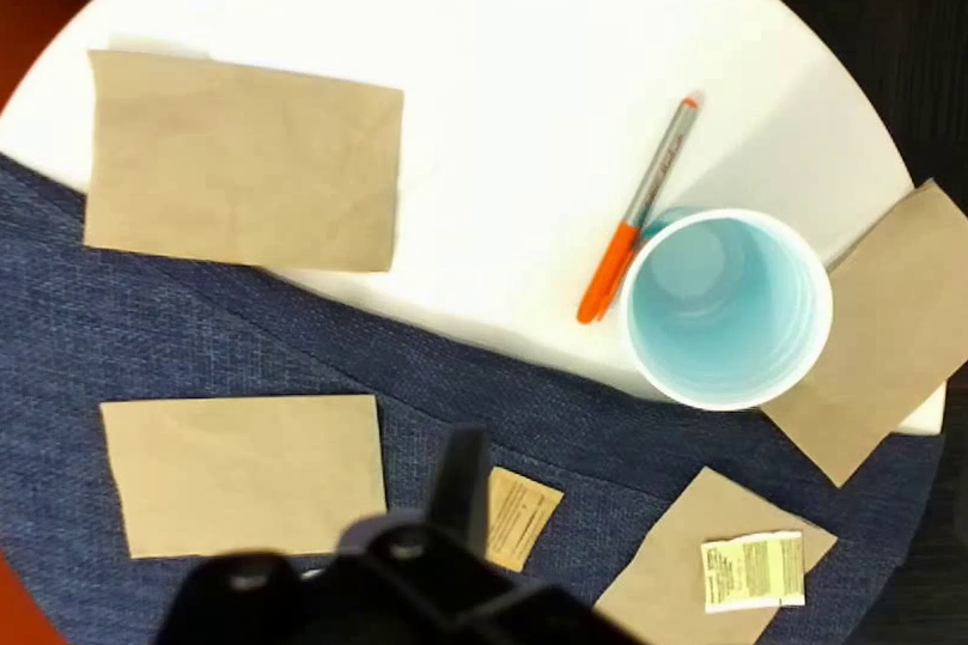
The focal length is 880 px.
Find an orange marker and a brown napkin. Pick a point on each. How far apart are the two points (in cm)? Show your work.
Orange marker: at (601, 292), depth ≈ 51.9 cm
Brown napkin: at (244, 151), depth ≈ 48.3 cm
Difference in the image plane ≈ 21.1 cm
Depth difference = 51.9 - 48.3 = 3.6 cm
Total distance = √(difference in the image plane² + depth difference²) = √(21.1² + 3.6²) = 21.4 cm
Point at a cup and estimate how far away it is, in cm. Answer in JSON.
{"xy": [728, 288], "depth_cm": 52.5}
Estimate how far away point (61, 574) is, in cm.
57.0
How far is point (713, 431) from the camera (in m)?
0.55
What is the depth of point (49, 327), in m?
0.52
